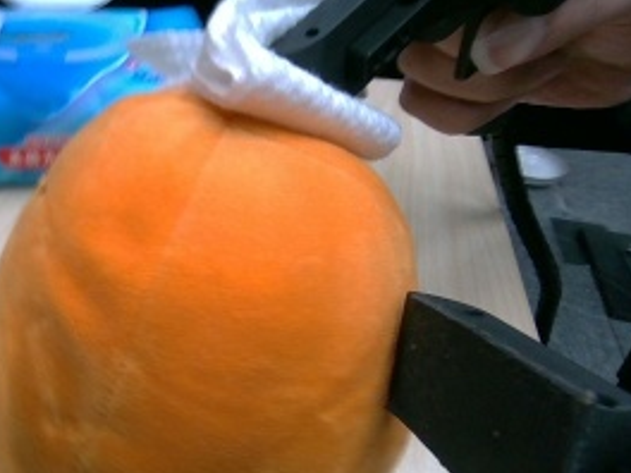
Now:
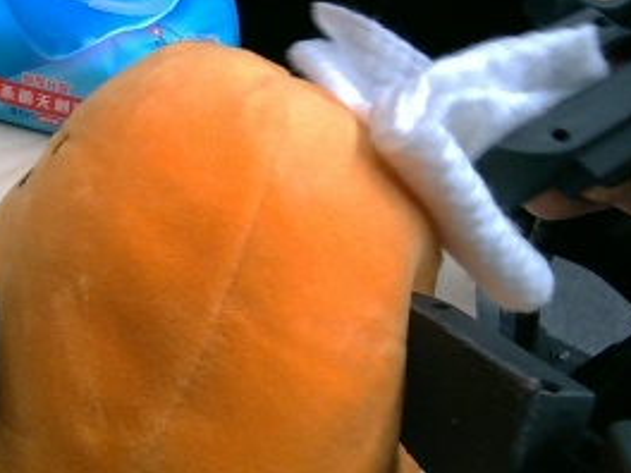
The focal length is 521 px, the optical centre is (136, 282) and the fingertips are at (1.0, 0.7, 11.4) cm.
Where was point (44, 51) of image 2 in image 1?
[37, 114]
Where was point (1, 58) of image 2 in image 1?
[3, 131]
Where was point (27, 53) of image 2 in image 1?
[23, 121]
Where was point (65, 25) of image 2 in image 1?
[51, 85]
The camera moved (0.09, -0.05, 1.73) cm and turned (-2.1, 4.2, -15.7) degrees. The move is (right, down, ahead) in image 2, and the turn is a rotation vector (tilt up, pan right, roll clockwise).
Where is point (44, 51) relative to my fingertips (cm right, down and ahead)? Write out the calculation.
Same point in image 1: (37, 114)
Lens distortion: small, but the shift is too small to rely on once the turn is undone
Depth ≈ 26.0 cm
Right of the camera = (x - centre x) * depth / focal length = (44 - 136) * 26.0 / 521 = -4.6 cm
Down from the camera = (y - centre y) * depth / focal length = (51 - 282) * 26.0 / 521 = -11.5 cm
Offset = (right, down, depth) - fingertips = (-4.6, -11.5, 26.0) - (1.0, 0.7, 11.4) = (-5.6, -12.2, 14.6) cm
If I closed now, would that point be between the fingertips? no
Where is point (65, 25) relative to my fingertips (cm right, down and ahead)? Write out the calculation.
Same point in image 1: (51, 85)
Lens distortion: small, but the shift is too small to rely on once the turn is undone
Depth ≈ 25.8 cm
Right of the camera = (x - centre x) * depth / focal length = (65 - 136) * 25.8 / 521 = -3.5 cm
Down from the camera = (y - centre y) * depth / focal length = (25 - 282) * 25.8 / 521 = -12.7 cm
Offset = (right, down, depth) - fingertips = (-3.5, -12.7, 25.8) - (1.0, 0.7, 11.4) = (-4.5, -13.4, 14.4) cm
If I closed now, would that point be between the fingertips? no
